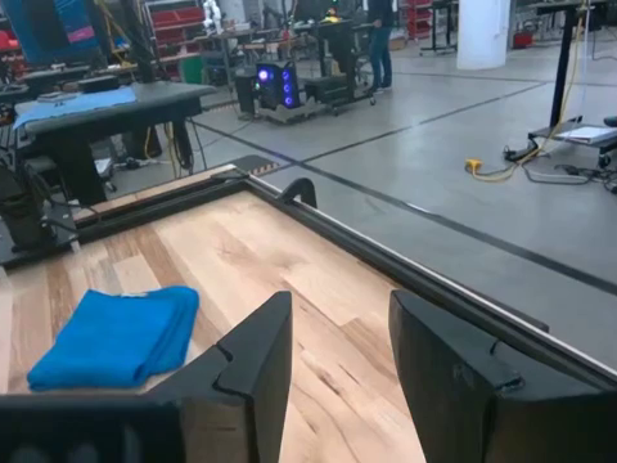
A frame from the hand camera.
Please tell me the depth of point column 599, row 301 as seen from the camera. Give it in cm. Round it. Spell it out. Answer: one hundred seventy-six centimetres
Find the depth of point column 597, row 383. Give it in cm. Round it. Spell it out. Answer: thirty-three centimetres
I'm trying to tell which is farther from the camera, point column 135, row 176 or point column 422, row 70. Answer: point column 422, row 70
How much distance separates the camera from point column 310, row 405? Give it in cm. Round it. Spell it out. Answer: thirty-five centimetres
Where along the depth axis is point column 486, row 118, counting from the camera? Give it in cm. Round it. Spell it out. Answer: four hundred twenty-one centimetres
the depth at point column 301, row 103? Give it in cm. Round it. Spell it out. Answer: four hundred ninety-five centimetres
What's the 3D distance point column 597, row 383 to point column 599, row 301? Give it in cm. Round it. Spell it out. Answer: one hundred seventy-five centimetres
